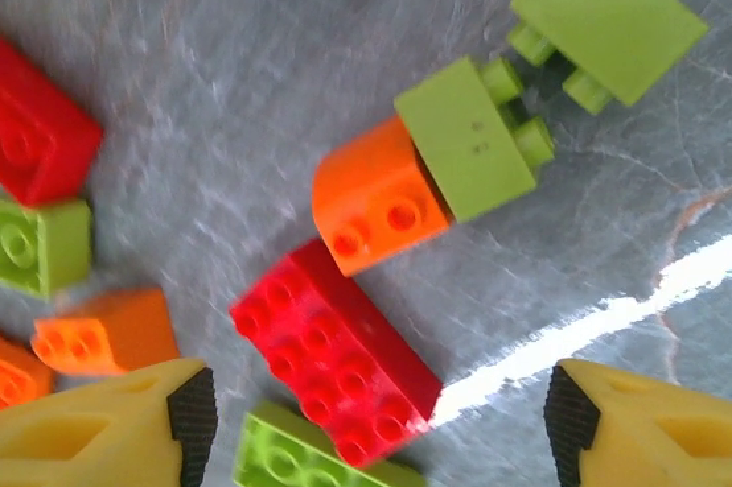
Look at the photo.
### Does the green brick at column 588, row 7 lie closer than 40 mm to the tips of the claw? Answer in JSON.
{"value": false}

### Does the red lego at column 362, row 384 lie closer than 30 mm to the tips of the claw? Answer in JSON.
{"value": false}

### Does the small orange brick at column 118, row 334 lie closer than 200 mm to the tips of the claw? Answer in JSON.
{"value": true}

